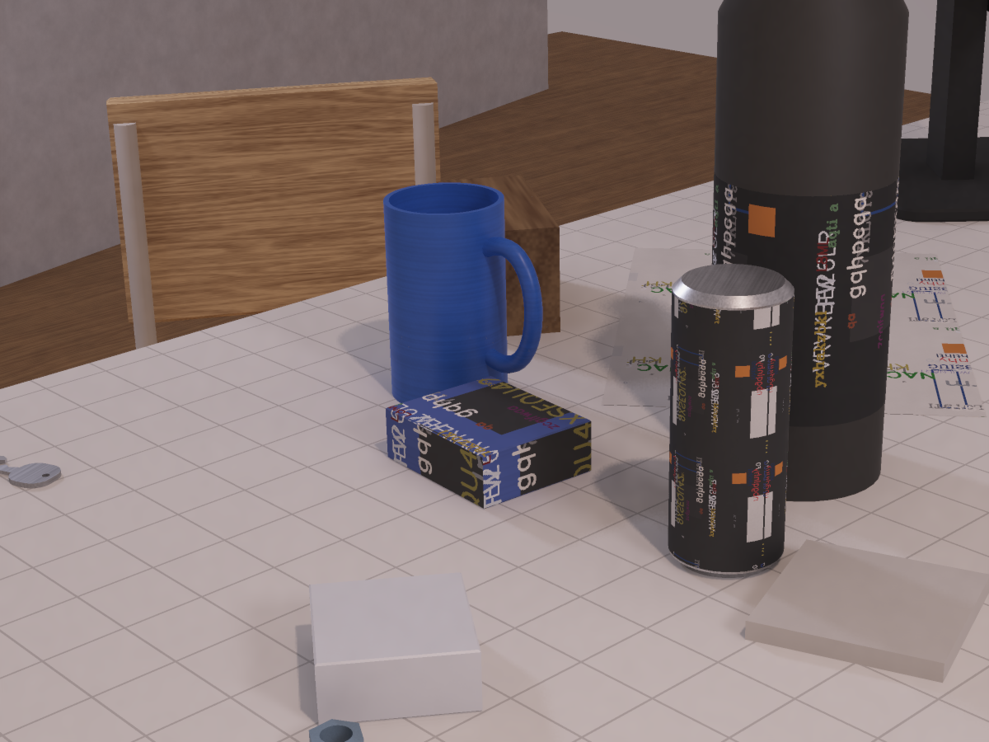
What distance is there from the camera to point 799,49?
79.7cm

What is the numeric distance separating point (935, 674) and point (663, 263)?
0.560 m

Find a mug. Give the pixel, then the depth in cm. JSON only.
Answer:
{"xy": [452, 288], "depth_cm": 96.7}

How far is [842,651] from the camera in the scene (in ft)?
2.400

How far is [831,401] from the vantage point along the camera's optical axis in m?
0.857

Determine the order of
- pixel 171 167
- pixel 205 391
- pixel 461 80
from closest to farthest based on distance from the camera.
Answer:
pixel 205 391 → pixel 171 167 → pixel 461 80

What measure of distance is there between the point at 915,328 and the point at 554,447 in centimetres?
31.8

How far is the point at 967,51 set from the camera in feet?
4.432

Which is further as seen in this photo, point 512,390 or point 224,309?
point 224,309

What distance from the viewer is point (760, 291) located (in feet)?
2.492

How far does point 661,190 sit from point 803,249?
415.7 centimetres

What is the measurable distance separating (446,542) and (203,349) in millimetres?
313

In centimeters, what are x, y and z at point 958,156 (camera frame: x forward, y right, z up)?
(138.0, 35.9, 16.6)

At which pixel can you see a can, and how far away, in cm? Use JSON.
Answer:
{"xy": [729, 418], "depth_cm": 77.0}

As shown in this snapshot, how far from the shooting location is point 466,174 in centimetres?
516.2

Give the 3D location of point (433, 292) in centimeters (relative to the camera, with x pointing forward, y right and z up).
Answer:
(96.8, -3.3, 4.3)

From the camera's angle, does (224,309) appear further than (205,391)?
Yes

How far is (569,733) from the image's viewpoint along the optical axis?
68.7 centimetres

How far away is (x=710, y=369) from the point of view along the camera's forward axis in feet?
2.510
